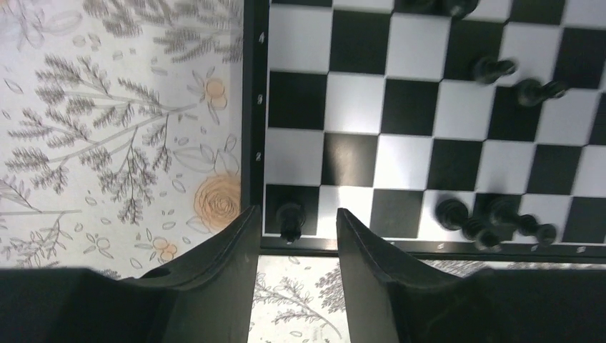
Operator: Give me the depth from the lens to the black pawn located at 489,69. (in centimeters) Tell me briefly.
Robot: Looks like 16.0 centimetres.
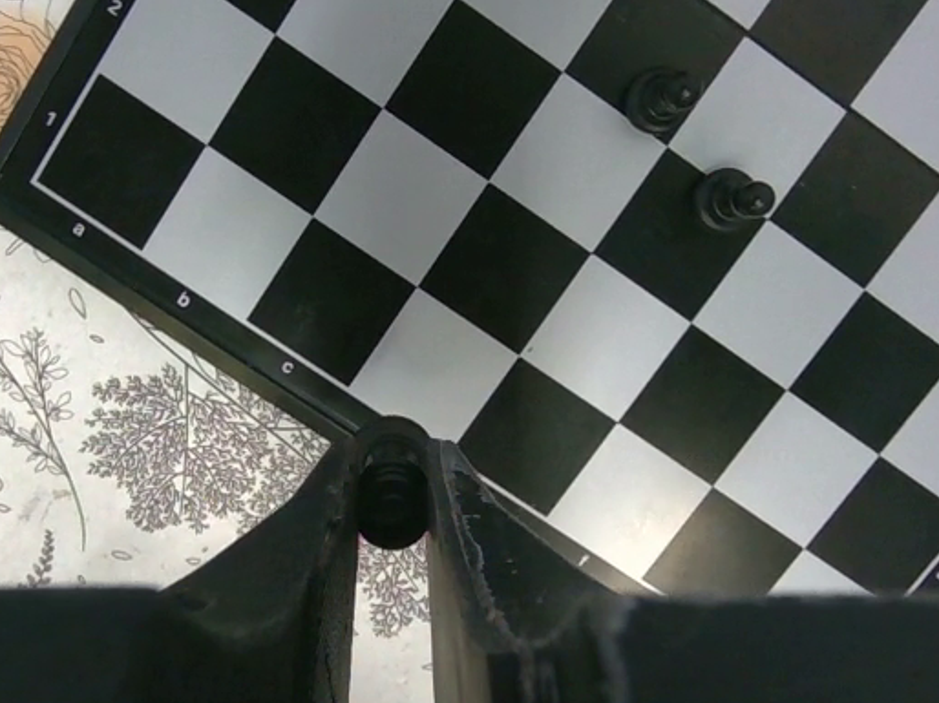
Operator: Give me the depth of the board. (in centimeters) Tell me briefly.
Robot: Looks like 19.7 centimetres.
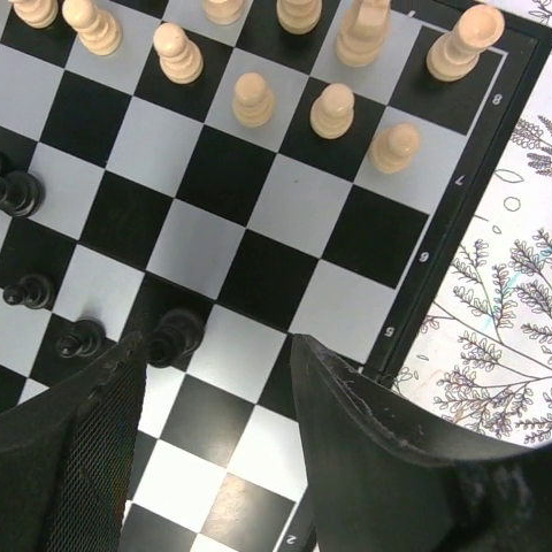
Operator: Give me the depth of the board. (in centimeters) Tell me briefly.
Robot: Looks like 20.0 centimetres.
